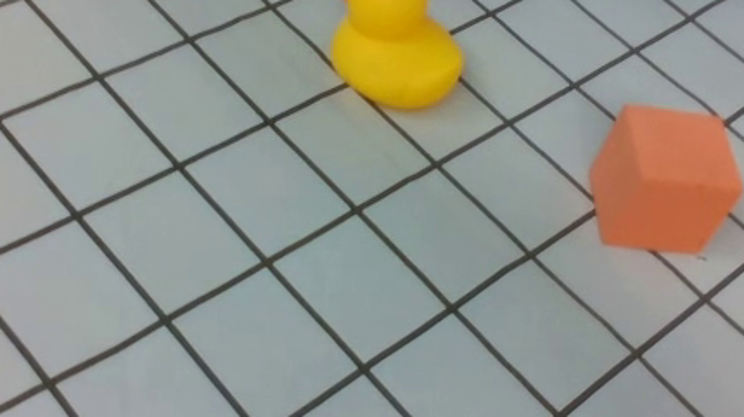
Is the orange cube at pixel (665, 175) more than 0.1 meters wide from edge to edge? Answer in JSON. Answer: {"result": false}
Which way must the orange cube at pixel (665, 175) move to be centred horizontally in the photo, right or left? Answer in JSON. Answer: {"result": "left"}
